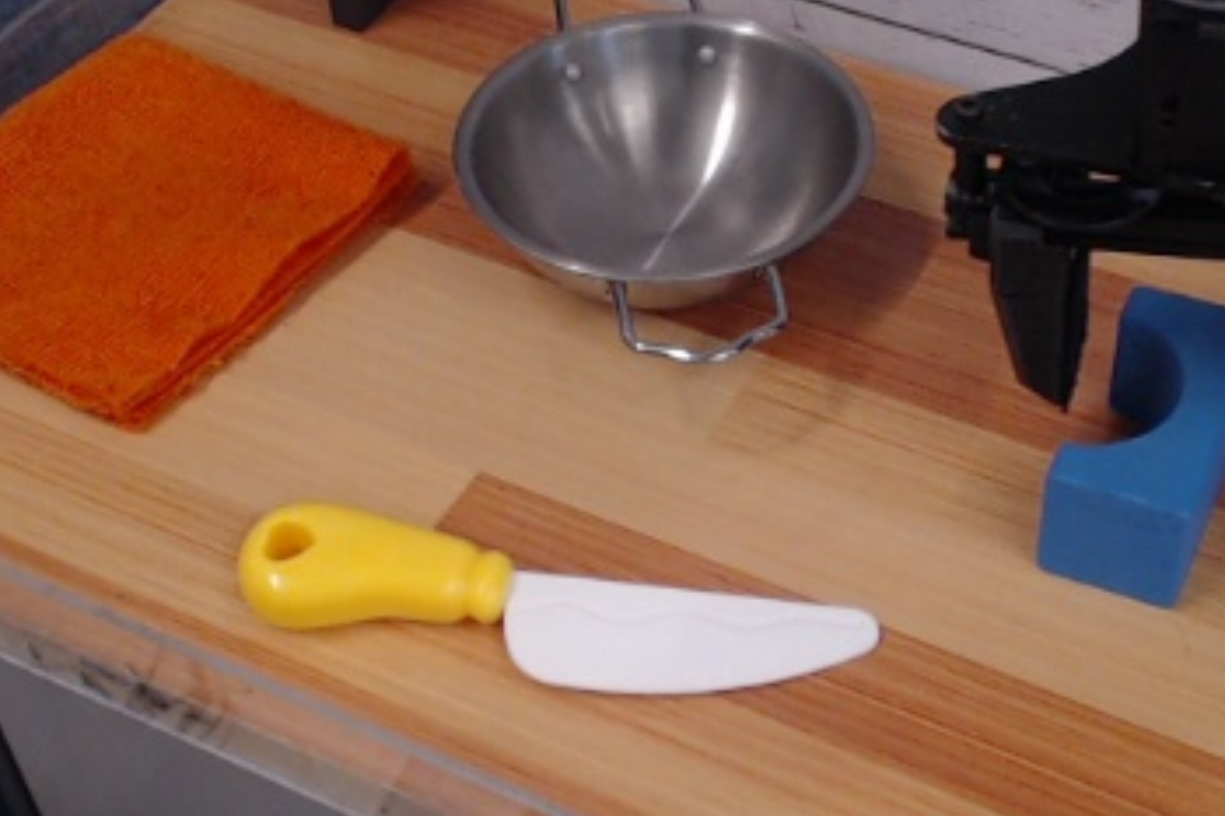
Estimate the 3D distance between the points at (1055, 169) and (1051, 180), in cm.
0.4
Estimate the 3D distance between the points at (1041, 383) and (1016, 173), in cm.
4.9
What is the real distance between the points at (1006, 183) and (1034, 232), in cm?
1.1
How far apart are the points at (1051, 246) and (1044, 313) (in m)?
0.018
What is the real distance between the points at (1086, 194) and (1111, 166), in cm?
2.1
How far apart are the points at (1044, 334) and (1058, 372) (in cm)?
1.2
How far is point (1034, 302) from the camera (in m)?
0.413
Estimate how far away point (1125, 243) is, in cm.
40.9
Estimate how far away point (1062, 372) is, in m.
0.428
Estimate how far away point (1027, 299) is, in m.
0.413
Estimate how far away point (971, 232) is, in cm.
41.6
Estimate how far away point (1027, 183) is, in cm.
40.3
